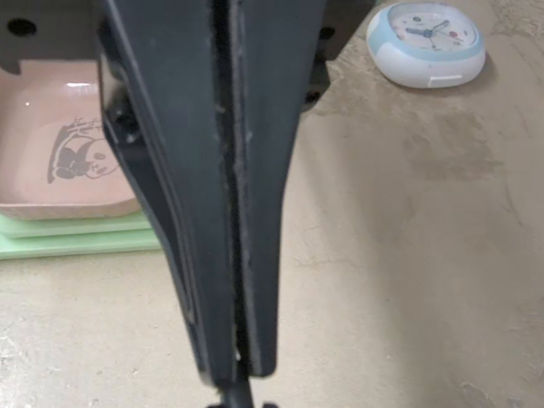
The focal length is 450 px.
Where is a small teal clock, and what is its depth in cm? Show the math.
Pixel: (422, 38)
Endpoints: (368, 47), (483, 42)
Span in pixels = √((483 - 368)² + (47 - 42)²) = 115 px
True span ≈ 10.4 cm
Distance = focal length × true span / span in pixels = 450 × 10.4 / 115 = 40.7 cm
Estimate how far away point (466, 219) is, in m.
0.34
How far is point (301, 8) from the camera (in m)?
0.10
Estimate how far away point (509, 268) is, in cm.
31.8
